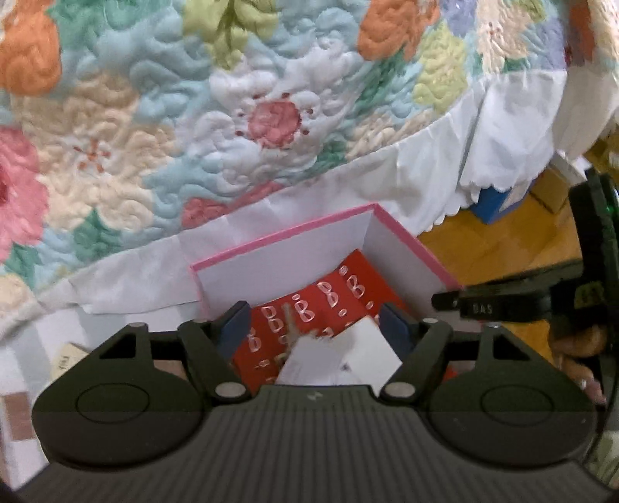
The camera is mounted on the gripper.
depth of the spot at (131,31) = 12.2 cm
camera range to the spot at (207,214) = 26.8 cm
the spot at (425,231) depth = 46.5 cm
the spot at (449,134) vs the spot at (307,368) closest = The spot at (307,368)
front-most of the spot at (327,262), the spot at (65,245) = The spot at (65,245)
